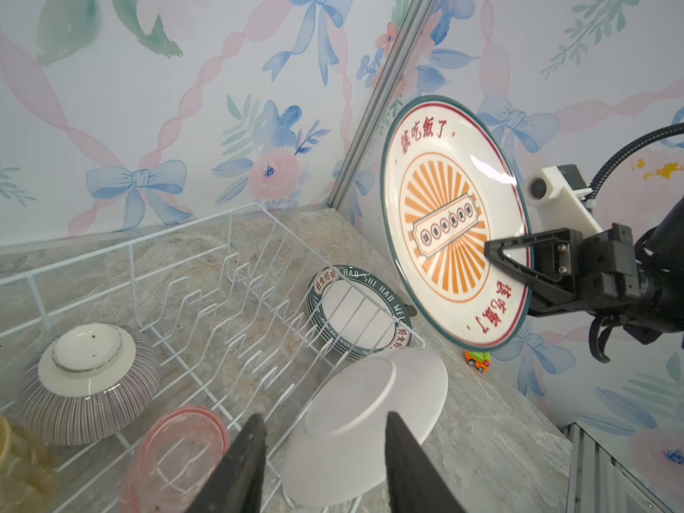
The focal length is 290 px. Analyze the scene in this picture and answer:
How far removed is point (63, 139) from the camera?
0.35 m

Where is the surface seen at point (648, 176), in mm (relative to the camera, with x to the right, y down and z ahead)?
(471, -115, 477)

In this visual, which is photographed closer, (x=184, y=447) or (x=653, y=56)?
(x=184, y=447)

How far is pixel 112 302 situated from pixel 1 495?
234 millimetres

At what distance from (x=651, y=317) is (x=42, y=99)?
672mm

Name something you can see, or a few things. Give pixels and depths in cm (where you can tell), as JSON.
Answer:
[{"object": "white plate", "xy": [366, 422], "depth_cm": 24.7}, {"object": "pink tumbler", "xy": [178, 452], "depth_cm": 19.6}, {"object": "ribbed bowl", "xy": [90, 382], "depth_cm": 23.0}, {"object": "small toy car", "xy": [477, 359]}]

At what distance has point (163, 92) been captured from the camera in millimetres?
400

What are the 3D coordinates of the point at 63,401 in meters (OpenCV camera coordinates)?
(-0.228, 0.111, 0.219)

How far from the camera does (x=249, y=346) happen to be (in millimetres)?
404

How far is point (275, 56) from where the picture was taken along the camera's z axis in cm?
48.7

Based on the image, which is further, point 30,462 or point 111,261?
point 111,261

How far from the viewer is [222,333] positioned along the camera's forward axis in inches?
15.70

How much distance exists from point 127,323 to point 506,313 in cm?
43.1

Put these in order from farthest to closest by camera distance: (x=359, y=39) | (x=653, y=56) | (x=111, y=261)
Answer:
(x=359, y=39) → (x=653, y=56) → (x=111, y=261)

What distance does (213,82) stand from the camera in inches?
17.34

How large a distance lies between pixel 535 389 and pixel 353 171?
0.64 m

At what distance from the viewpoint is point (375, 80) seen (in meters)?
0.69

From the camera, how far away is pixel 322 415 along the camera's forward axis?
11.36 inches
